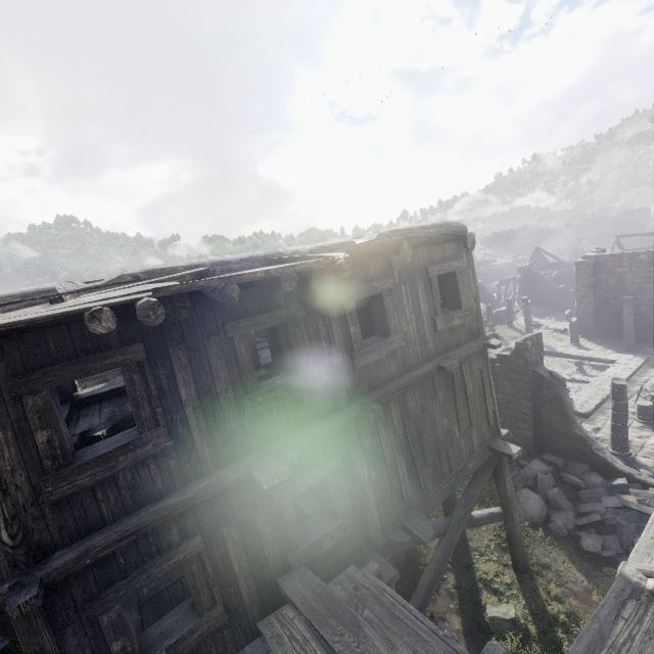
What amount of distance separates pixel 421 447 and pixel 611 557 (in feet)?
25.3

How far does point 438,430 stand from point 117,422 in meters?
7.27

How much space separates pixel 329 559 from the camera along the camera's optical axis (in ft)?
18.9

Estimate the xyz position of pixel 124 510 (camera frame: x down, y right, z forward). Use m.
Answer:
(2.27, -2.51, 4.05)

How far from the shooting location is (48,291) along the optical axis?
3652mm

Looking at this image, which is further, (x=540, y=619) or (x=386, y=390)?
(x=540, y=619)

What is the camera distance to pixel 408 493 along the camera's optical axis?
6707 millimetres

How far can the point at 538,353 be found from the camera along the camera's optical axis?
43.8ft

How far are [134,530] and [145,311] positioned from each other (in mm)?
2917

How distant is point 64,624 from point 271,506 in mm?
2600

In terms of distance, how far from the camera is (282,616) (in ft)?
14.1

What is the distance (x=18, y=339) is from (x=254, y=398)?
2.80 m

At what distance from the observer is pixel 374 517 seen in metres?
6.20

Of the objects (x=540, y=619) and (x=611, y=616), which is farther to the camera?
(x=540, y=619)

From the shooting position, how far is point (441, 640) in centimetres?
349

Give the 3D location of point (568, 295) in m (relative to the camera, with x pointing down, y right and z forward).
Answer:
(-3.55, 27.51, 37.22)

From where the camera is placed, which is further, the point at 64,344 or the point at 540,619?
the point at 540,619

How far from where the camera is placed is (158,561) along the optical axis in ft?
13.7

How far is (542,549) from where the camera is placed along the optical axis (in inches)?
395

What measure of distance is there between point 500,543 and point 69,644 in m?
11.3

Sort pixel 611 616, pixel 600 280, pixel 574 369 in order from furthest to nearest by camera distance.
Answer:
pixel 600 280 > pixel 574 369 > pixel 611 616

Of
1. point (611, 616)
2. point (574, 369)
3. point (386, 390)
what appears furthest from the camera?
point (574, 369)

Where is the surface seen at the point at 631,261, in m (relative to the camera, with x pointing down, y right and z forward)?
(-4.99, 23.01, 24.75)
